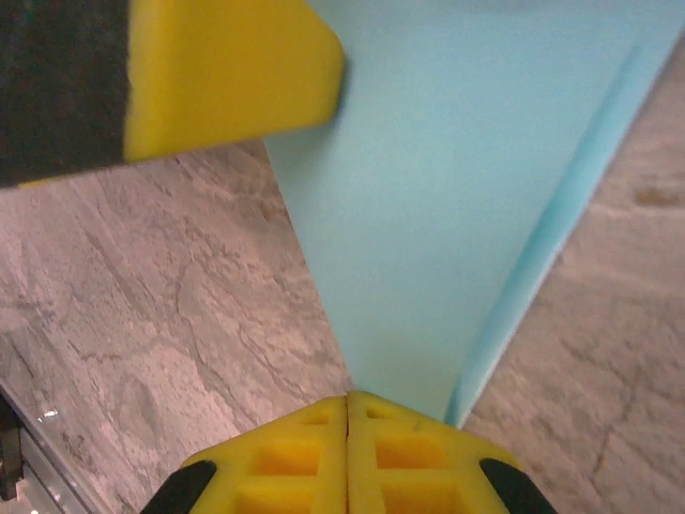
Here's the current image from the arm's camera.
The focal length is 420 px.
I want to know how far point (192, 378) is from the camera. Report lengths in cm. 13.3 centimetres.
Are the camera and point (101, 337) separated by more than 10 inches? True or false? False.
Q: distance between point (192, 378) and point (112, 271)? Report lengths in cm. 5.2 centimetres.
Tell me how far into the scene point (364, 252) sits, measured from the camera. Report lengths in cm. 8.6 centimetres.
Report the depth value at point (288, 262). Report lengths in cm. 9.9 centimetres.
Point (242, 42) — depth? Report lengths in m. 0.061 metres.
